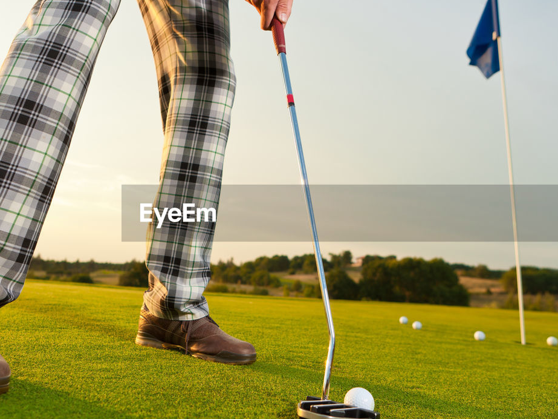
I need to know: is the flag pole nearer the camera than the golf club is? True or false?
false
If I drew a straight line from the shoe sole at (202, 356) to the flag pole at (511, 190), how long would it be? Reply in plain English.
approx 200.0 cm
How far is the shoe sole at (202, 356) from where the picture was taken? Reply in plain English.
The shoe sole at (202, 356) sits about 114.2 cm away.
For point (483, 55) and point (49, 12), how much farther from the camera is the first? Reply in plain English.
Point (483, 55) sits 241.8 cm further back.
